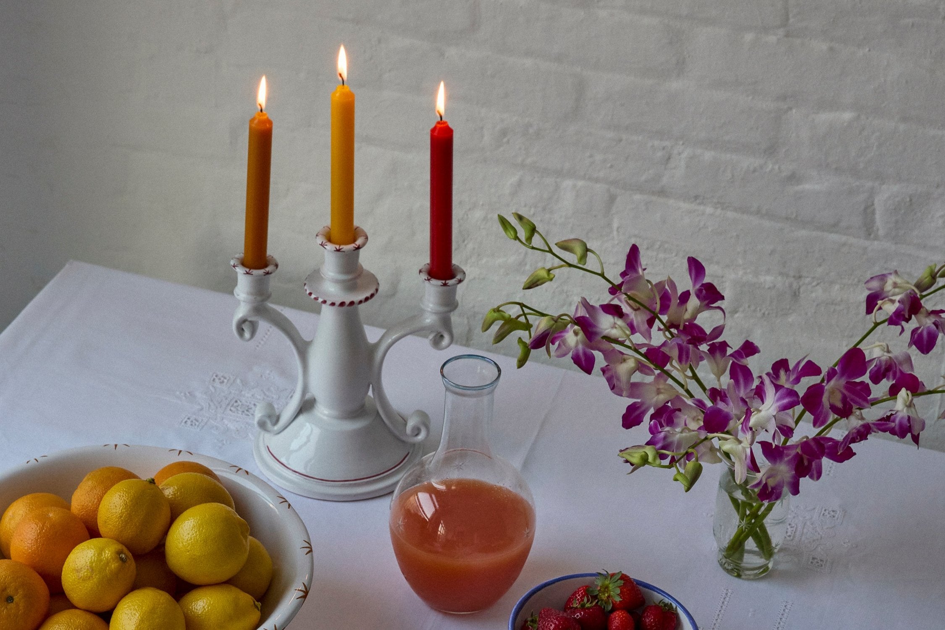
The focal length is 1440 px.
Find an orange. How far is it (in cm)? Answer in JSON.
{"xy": [47, 542], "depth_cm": 119.4}
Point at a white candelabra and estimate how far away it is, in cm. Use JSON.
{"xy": [340, 380], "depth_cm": 146.3}
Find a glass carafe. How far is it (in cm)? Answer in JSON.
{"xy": [462, 503], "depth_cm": 130.5}
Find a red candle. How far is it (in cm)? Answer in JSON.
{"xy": [441, 195], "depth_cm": 134.2}
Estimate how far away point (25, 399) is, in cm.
157.8
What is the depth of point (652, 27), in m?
1.747
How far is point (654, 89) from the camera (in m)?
1.787
